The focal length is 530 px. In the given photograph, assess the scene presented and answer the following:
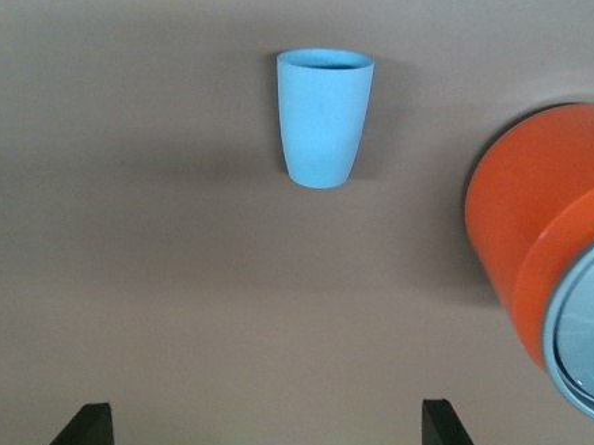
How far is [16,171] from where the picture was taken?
53.3cm

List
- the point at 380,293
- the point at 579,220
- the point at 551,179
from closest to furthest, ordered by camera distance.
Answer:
the point at 579,220 → the point at 551,179 → the point at 380,293

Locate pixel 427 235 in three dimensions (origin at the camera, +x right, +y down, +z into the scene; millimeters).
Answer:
(130, 13, 519)

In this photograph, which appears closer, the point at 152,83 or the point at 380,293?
the point at 152,83

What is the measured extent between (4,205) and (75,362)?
0.679 ft

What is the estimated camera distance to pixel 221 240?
54.3 centimetres

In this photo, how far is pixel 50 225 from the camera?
21.88 inches

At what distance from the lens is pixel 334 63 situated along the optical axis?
1.493 feet

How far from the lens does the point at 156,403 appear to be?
0.65m

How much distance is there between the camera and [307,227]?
1.730 feet

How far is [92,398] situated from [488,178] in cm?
53.2

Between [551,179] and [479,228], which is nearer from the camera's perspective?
[551,179]

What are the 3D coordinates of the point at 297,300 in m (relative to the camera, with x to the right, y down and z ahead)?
(0.001, 0.083, 0.565)

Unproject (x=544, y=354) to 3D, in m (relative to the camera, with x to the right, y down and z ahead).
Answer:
(0.155, 0.083, 0.325)

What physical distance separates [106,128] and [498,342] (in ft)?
1.51

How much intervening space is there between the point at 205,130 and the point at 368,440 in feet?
1.36

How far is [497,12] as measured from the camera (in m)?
0.43

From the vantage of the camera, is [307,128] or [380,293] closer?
[307,128]

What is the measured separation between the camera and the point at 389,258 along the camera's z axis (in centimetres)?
53.3

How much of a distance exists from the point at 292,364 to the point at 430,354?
155 millimetres

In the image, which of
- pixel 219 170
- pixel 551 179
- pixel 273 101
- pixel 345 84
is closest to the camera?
pixel 551 179

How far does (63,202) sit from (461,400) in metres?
0.49

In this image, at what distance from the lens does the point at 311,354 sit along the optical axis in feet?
1.94
